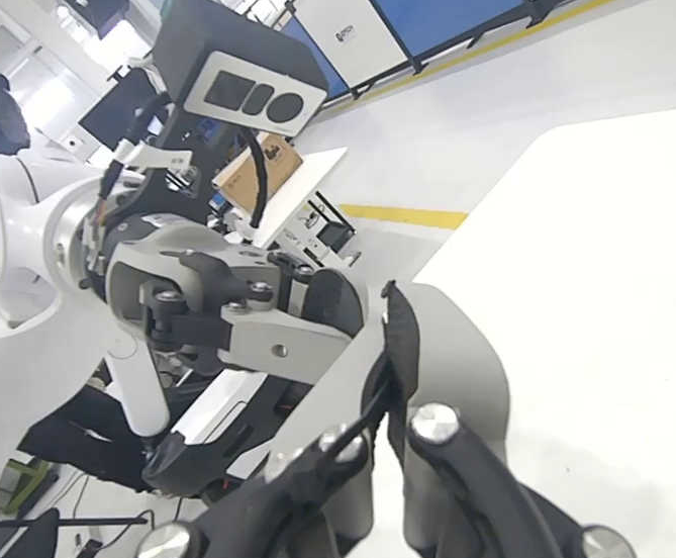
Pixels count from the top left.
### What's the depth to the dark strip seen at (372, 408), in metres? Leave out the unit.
0.096

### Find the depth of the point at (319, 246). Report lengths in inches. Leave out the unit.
62.9

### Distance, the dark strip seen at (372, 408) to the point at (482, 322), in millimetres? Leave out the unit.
394

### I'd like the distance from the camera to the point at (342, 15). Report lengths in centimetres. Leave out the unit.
407.6

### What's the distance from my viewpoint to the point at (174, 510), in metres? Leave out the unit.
2.171

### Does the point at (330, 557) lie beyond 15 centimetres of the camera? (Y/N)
N

